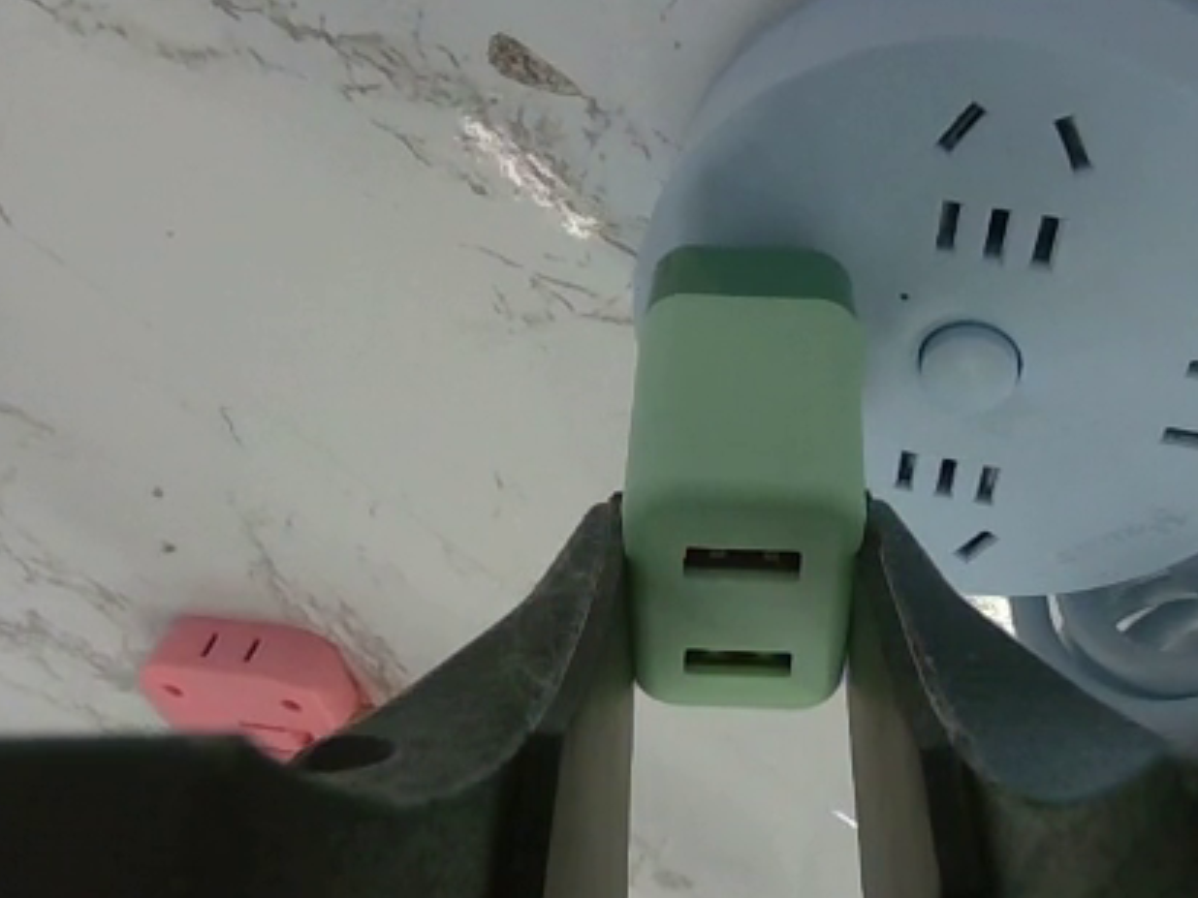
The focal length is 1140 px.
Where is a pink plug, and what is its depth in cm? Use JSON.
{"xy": [260, 681], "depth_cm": 29.4}
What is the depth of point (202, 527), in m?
0.28
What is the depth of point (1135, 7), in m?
0.14
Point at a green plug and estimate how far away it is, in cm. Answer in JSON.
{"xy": [745, 457], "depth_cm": 12.6}
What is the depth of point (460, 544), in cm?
26.5
